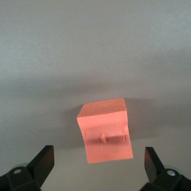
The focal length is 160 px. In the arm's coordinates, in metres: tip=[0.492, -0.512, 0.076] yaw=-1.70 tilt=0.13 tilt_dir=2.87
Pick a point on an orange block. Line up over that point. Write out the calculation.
Orange block: pixel (106, 131)
Spot straight below the gripper: (100, 148)
Gap right in the picture ~ 0.006 m
Gap up in the picture ~ 0.020 m
Picture right, in the arm's axes = (cos(yaw), sin(yaw)) = (cos(-1.70), sin(-1.70)) = (-0.129, -0.992)
Picture up, in the arm's axes = (-sin(yaw), cos(yaw)) = (0.992, -0.129)
Move = gap right * picture right + gap up * picture up = 0.006 * (-0.129, -0.992) + 0.020 * (0.992, -0.129) = (0.019, -0.009) m
Target = tip + move = (0.492, -0.512) + (0.019, -0.009) = (0.511, -0.521) m
Distance to move = sqrt(0.019**2 + (-0.009)**2) = 0.021 m
Already lined up (within 0.02 m)? 0.021 >= 0.02, so no
